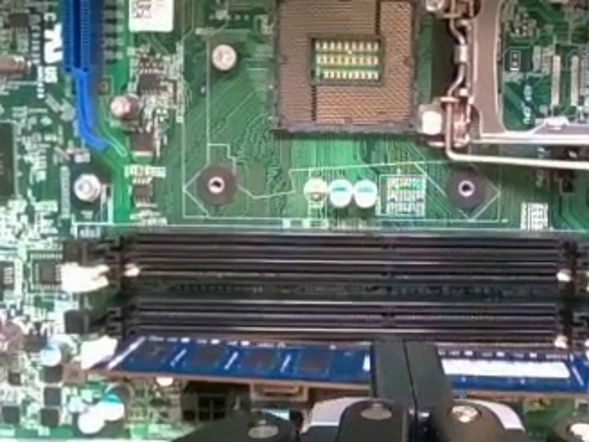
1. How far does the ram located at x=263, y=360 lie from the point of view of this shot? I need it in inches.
about 8.0 in
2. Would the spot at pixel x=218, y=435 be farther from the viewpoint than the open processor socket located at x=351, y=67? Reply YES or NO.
NO
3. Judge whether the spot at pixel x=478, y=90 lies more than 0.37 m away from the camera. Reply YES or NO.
NO
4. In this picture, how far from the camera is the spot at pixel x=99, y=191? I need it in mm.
about 219 mm
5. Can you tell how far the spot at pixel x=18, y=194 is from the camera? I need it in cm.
about 22.1 cm
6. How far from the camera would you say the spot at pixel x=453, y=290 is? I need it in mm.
about 211 mm
